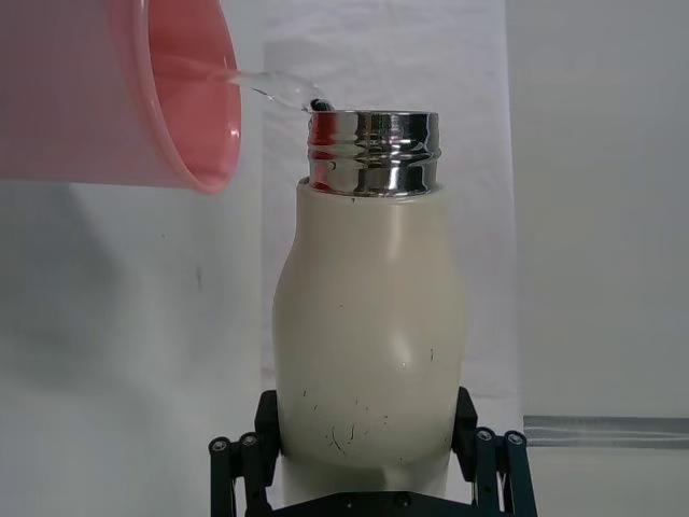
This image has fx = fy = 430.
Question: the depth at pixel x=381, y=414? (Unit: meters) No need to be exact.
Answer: approximately 0.13 m

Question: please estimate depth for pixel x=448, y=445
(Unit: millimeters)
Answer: approximately 148 mm

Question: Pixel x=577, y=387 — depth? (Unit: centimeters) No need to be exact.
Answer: approximately 73 cm

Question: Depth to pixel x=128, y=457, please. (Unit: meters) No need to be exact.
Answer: approximately 0.22 m

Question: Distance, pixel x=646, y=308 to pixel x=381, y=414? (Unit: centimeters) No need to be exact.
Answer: approximately 79 cm

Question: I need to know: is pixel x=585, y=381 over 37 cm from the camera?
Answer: yep

